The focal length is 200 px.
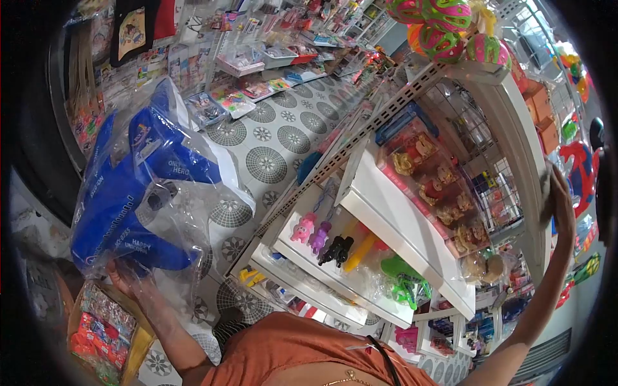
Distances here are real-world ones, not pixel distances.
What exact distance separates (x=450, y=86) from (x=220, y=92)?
5.920 feet

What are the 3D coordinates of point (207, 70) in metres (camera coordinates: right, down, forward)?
(-0.853, -1.025, 1.202)

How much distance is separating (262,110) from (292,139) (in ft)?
1.503

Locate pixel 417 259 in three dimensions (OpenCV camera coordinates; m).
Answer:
(0.215, 0.128, 0.345)

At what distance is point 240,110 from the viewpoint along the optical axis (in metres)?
1.577

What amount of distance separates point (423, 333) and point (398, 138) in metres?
1.546

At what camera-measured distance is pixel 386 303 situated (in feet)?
2.015

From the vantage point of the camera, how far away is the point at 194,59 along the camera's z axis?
964 millimetres

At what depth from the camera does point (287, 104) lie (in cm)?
216.7

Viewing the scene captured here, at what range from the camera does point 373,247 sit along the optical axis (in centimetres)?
66.1

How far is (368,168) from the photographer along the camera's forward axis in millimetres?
375

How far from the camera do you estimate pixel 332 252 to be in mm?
573

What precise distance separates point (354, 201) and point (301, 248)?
293 millimetres

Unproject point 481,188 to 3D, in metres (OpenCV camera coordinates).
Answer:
(0.581, -0.028, 0.491)

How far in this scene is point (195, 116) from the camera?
121.8 cm

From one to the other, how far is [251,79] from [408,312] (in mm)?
2393

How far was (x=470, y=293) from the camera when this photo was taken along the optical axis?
1.456 feet
